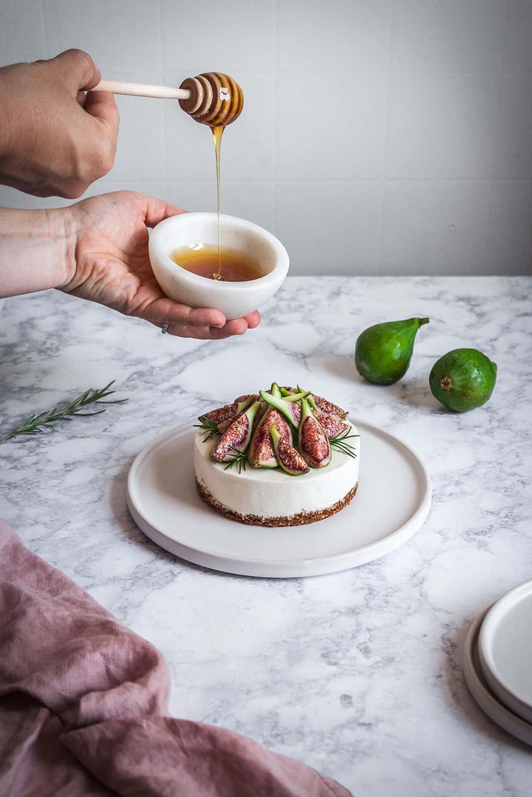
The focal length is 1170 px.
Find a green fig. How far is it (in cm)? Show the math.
Position in the image: (386, 350)
Edges: (363, 376), (415, 318)
Apparent size = √((415 - 363)² + (376 - 318)²) = 78 px
Real size ≈ 6.9 cm
Depth = focal length × real size / apparent size = 1170 × 6.9 / 78 = 103.5 cm
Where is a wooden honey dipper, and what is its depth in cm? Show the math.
Position in the image: (191, 96)
Edges: (91, 89), (243, 102)
Apparent size = √((243 - 91)² + (102 - 89)²) = 153 px
Real size ≈ 11.6 cm
Depth = focal length × real size / apparent size = 1170 × 11.6 / 153 = 88.7 cm
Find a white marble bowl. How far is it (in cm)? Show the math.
Position in the image: (213, 288)
Edges: (149, 246), (283, 278)
Apparent size = √((283 - 149)² + (278 - 246)²) = 138 px
Real size ≈ 10.5 cm
Depth = focal length × real size / apparent size = 1170 × 10.5 / 138 = 89.0 cm
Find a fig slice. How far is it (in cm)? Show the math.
Position in the image: (313, 439)
Edges: (302, 399), (320, 467)
Apparent size = √((320 - 302)² + (467 - 399)²) = 70 px
Real size ≈ 4.9 cm
Depth = focal length × real size / apparent size = 1170 × 4.9 / 70 = 81.9 cm
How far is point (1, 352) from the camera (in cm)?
112.1
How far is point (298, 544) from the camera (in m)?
0.805
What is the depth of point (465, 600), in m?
0.766
